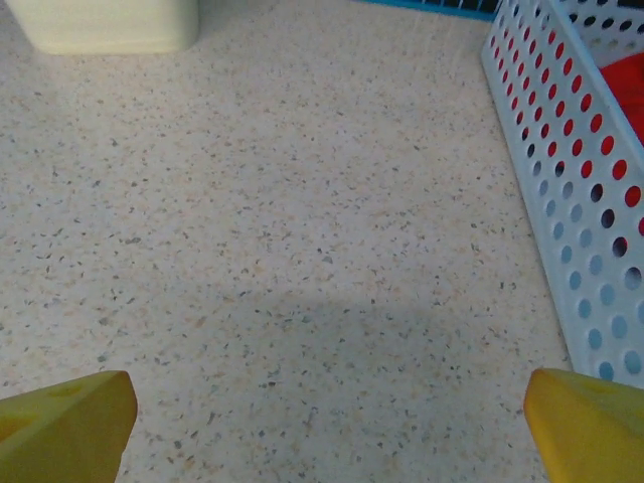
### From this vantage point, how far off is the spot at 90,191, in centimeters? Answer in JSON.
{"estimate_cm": 21.5}

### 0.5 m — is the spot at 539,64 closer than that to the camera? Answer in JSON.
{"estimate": true}

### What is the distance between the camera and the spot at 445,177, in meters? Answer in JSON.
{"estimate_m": 0.249}

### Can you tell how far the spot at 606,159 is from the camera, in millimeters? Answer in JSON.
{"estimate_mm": 170}

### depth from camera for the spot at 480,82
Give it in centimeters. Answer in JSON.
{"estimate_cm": 31.0}

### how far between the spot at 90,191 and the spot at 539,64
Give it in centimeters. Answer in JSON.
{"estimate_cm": 27.0}

